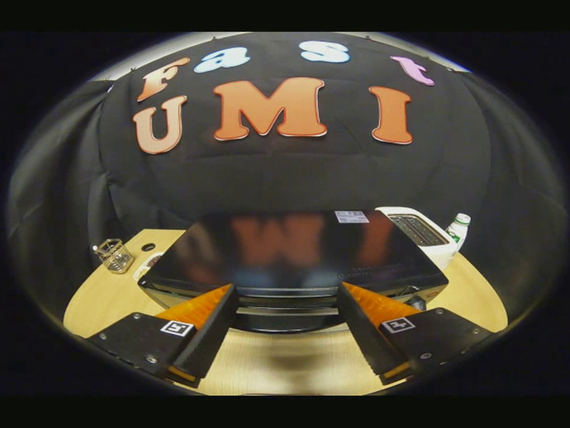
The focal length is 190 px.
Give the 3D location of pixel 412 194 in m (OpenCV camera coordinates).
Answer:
(0.512, -0.095, 0.659)

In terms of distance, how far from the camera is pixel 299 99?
54.8cm

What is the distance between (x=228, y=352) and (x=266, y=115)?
743 millimetres

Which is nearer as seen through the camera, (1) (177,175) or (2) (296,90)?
(2) (296,90)

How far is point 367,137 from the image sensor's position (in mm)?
588

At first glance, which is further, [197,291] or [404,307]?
[197,291]

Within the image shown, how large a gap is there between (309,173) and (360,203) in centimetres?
23.5

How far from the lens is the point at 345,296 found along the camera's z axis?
130mm

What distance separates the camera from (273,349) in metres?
0.246

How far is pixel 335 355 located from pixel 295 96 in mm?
790

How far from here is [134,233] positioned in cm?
83.5

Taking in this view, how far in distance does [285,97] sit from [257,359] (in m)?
0.796

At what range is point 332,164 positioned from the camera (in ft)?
2.118

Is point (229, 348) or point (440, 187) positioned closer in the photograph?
point (229, 348)

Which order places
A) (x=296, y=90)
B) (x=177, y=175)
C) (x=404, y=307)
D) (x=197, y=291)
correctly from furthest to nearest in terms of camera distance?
(x=177, y=175) → (x=296, y=90) → (x=197, y=291) → (x=404, y=307)

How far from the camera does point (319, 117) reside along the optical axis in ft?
1.887

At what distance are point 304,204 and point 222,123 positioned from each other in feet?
1.510

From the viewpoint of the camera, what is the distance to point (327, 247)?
8.74 inches

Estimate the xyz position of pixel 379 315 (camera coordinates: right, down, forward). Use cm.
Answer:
(5.5, 6.7, 8.8)

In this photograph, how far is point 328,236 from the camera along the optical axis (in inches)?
9.72

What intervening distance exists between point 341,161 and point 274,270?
56.8cm

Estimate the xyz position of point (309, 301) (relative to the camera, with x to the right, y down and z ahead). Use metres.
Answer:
(0.022, 0.088, 0.154)

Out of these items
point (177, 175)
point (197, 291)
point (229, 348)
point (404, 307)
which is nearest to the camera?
point (404, 307)
